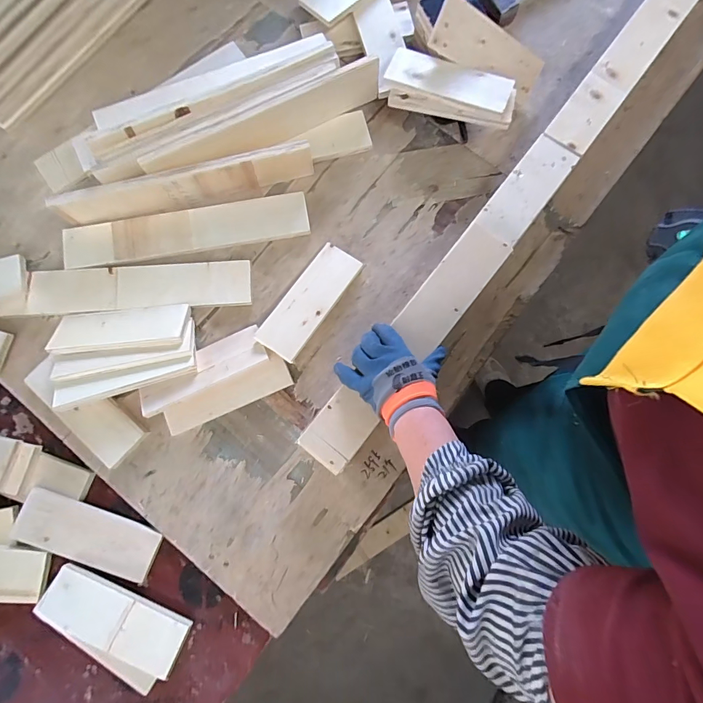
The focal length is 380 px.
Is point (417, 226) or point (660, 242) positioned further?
point (417, 226)

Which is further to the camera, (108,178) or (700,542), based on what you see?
(108,178)

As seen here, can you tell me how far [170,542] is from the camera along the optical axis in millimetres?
553

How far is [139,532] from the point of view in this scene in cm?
55.1

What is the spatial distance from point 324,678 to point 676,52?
1.698 m

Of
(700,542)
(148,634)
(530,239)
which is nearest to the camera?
(700,542)

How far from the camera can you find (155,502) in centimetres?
56.0

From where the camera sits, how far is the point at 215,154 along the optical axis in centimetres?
60.3

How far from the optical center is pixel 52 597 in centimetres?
51.7

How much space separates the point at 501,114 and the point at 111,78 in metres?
0.711

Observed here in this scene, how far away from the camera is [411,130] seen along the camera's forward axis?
0.671 m

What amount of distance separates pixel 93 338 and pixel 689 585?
0.688 m

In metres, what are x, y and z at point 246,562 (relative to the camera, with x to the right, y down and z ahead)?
(-0.151, 0.303, 0.547)

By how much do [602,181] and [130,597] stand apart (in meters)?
0.970

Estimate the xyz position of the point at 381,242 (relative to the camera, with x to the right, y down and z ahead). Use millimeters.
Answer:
(50, -183, 638)

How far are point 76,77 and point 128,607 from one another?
875 millimetres

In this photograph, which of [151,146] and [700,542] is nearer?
[700,542]

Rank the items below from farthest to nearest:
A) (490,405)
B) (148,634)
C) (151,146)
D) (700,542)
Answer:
(490,405)
(151,146)
(148,634)
(700,542)

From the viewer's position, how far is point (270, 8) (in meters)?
0.716

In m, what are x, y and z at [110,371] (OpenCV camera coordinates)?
(-0.351, 0.029, 0.555)

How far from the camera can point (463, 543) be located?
0.971 ft

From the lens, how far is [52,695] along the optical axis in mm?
516

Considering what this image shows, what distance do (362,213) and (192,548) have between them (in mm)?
584
